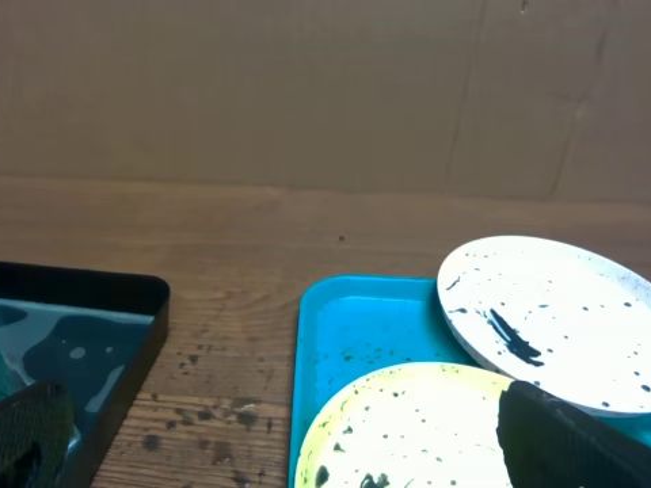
the white plate @ (x=615, y=354) approach-axis distance ahead of gripper - 0.185 meters
the white plate @ (x=615, y=354) lateral offset from jaws - 0.245 meters right
